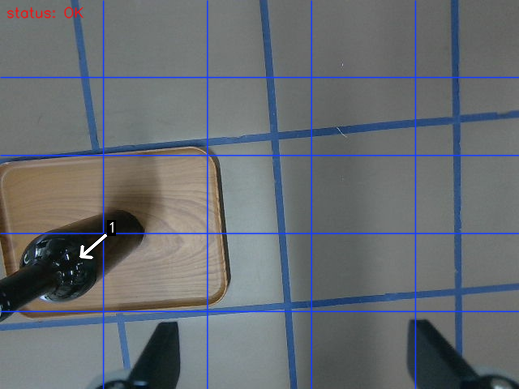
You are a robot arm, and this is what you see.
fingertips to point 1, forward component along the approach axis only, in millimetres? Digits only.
199
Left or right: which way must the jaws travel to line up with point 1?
left
